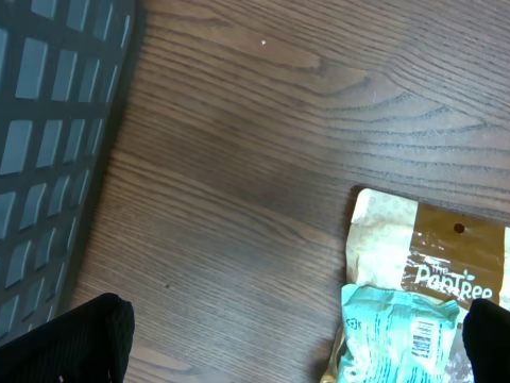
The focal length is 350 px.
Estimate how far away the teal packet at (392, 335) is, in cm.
23.9
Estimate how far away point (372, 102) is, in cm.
25.8
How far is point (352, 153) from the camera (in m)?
0.266
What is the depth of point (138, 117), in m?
0.271
